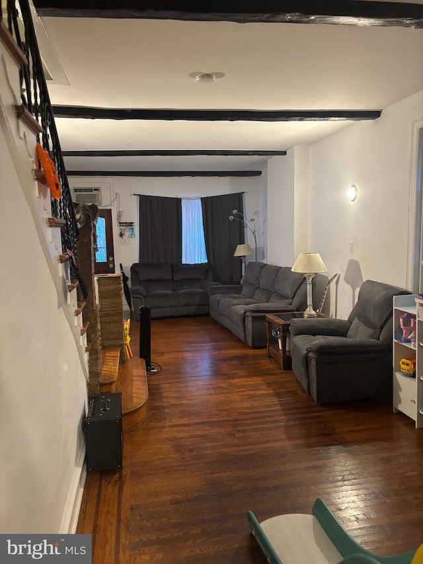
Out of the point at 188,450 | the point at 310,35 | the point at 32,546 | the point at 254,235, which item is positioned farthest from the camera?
the point at 254,235

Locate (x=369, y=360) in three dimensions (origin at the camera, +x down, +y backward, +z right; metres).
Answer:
(0.63, -3.53, 1.28)

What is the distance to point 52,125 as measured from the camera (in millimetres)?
2357

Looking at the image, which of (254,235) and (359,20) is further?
(254,235)

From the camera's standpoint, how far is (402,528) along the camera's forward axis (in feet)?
6.96

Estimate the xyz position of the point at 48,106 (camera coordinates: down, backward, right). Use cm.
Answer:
(-91, -228, -85)

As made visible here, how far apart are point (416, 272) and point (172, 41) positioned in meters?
2.65

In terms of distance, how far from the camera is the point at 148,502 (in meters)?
2.38

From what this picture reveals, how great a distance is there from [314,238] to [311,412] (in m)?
2.92

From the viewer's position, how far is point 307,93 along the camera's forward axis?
353cm

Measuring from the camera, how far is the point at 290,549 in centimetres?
197

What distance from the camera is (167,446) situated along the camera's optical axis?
117 inches

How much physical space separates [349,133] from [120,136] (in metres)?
2.53

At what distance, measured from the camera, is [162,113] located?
390 cm

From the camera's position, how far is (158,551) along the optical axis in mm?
2020

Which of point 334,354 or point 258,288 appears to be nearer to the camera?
point 334,354

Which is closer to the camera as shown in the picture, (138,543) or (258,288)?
(138,543)

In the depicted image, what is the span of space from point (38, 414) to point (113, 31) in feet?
6.47

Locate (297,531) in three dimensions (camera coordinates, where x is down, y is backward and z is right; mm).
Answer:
(1172, -2057, 406)

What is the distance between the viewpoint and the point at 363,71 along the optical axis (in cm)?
302

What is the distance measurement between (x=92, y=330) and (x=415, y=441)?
237 cm

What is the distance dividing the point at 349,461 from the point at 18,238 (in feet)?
7.66

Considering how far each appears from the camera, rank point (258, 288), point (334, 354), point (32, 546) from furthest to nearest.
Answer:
point (258, 288) > point (334, 354) > point (32, 546)
